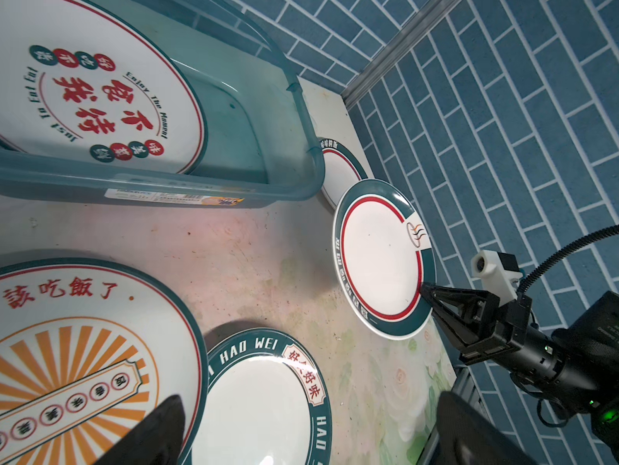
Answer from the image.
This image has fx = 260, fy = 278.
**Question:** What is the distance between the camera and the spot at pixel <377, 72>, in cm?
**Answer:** Estimated at 68.8 centimeters.

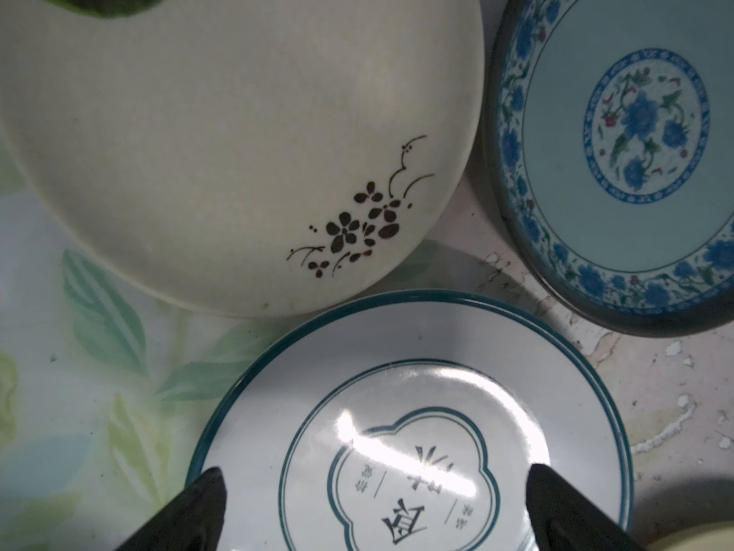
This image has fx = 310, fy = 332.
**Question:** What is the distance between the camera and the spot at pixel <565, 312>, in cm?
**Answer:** Estimated at 13.4 centimeters.

